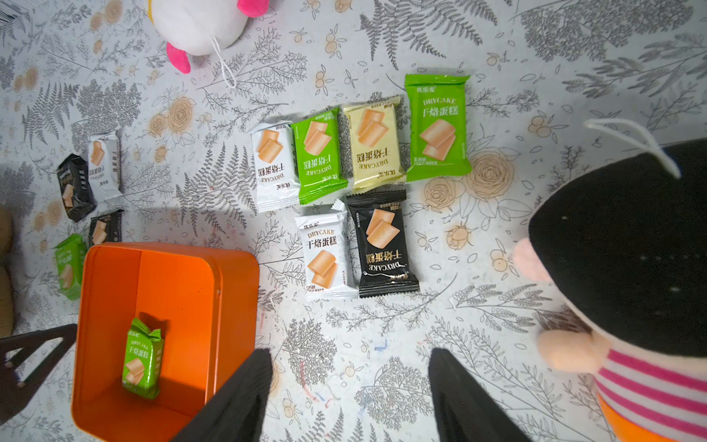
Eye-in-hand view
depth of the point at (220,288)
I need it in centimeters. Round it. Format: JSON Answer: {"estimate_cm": 22}
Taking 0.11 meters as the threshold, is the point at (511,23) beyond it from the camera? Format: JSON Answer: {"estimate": true}
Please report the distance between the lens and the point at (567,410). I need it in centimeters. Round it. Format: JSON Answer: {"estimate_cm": 19}
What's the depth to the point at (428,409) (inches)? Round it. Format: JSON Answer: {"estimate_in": 8}
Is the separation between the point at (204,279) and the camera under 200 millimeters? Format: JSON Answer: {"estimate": false}
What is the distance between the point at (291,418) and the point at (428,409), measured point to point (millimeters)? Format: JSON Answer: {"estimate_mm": 138}
